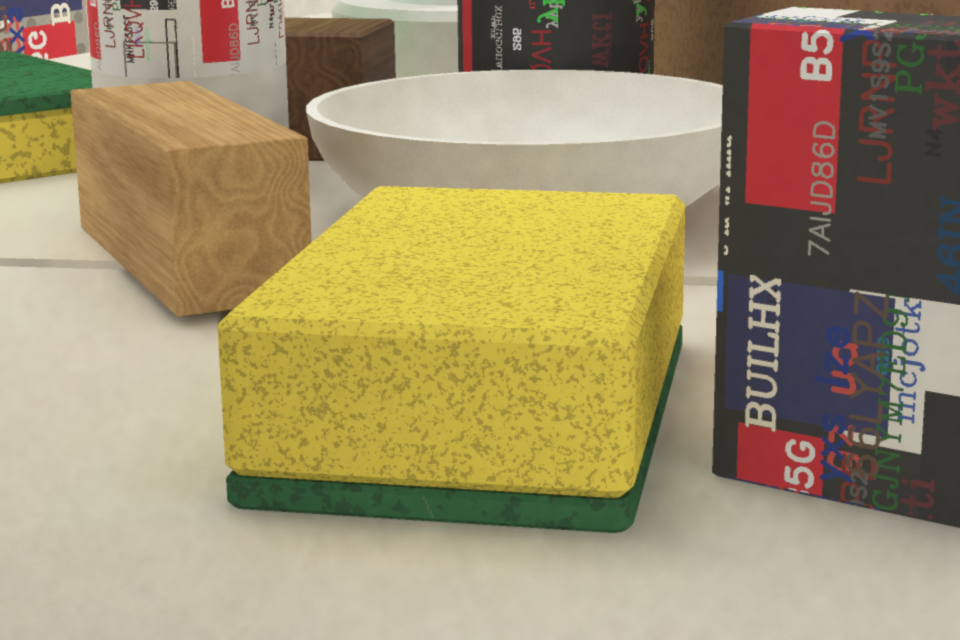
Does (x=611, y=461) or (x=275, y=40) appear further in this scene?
(x=275, y=40)

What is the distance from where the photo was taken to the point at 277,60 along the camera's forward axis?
1.760ft

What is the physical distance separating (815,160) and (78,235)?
0.874 ft

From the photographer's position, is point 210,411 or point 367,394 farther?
point 210,411

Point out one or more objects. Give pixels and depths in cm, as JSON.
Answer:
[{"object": "bowl", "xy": [525, 119], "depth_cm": 55.7}]

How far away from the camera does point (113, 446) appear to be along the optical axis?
0.340 meters

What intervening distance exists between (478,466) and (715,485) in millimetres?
48

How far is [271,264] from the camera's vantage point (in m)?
0.424

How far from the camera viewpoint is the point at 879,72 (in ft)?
0.934

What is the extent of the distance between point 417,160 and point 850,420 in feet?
0.575

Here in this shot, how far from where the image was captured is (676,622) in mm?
264

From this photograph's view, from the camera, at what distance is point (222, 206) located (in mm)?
415

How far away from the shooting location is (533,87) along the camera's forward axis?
0.558 m

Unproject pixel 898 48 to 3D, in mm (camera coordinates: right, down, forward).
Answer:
(67, -44, 282)

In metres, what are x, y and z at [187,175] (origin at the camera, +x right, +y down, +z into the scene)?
(-0.068, -0.034, 0.410)

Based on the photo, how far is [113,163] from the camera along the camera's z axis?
458 mm

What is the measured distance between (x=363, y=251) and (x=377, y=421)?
54 mm

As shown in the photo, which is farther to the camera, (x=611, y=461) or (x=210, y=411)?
(x=210, y=411)
